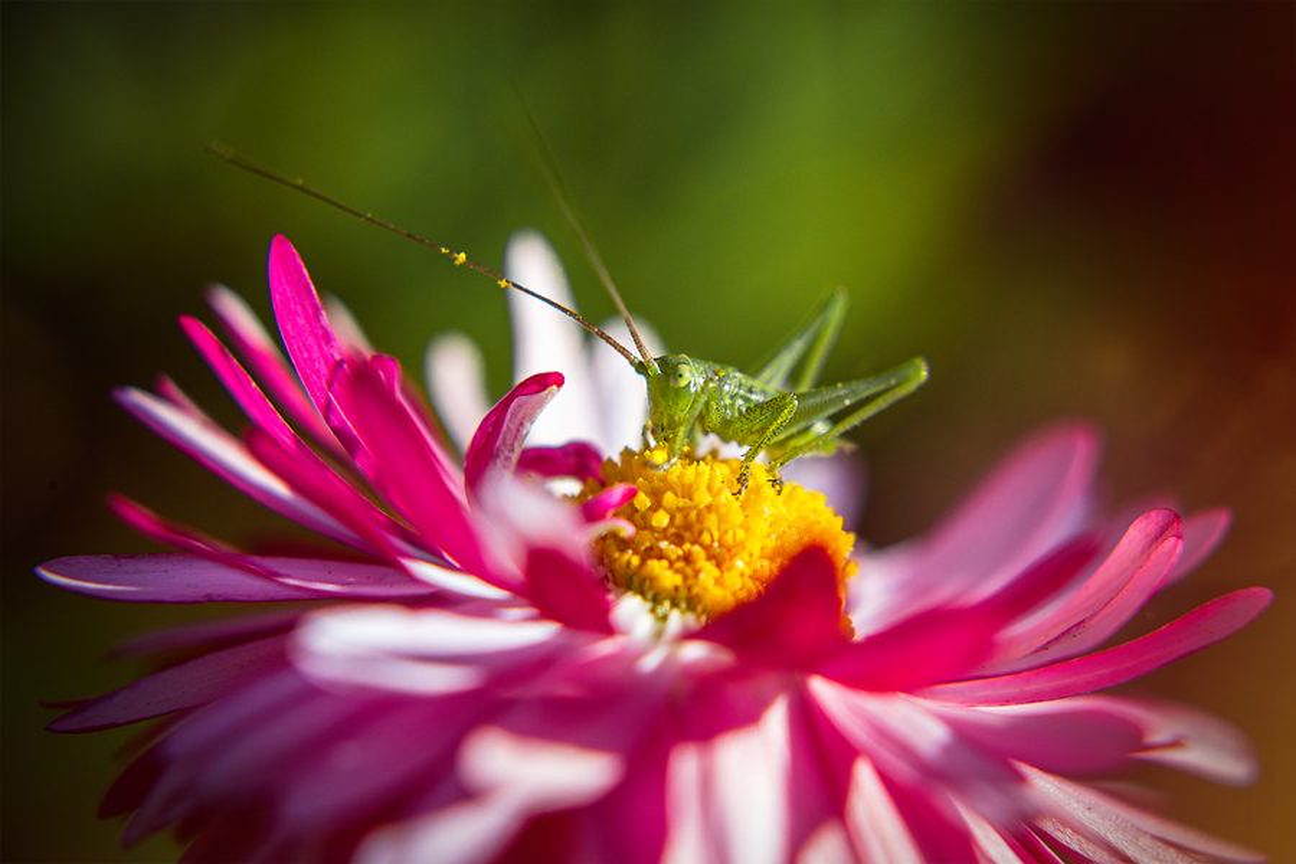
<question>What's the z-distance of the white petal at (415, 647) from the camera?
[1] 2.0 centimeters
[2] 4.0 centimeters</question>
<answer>2</answer>
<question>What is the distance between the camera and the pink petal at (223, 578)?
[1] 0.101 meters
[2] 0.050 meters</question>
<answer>2</answer>
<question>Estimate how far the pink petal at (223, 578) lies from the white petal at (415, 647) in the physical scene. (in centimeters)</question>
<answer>1.6 centimeters</answer>
